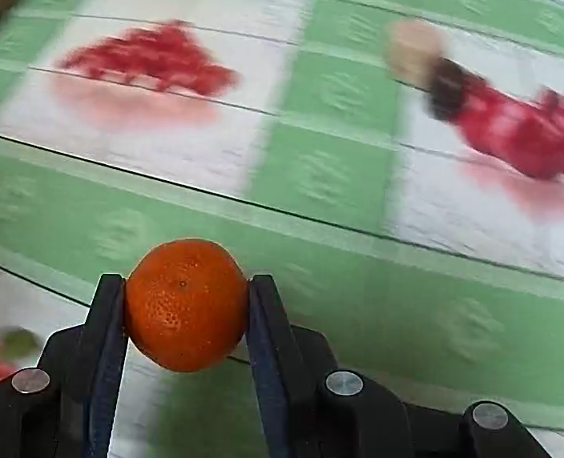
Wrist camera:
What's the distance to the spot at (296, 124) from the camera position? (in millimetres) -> About 210 millimetres from the camera.
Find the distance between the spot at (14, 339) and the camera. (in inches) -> Approximately 6.2 inches.
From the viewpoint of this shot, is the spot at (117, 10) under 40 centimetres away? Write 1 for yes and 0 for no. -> 1
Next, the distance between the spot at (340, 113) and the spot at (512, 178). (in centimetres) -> It comes to 8.3 centimetres.
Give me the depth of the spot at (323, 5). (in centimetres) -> It's about 25.3 centimetres away.
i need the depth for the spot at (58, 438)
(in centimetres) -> The depth is 6.6 centimetres.
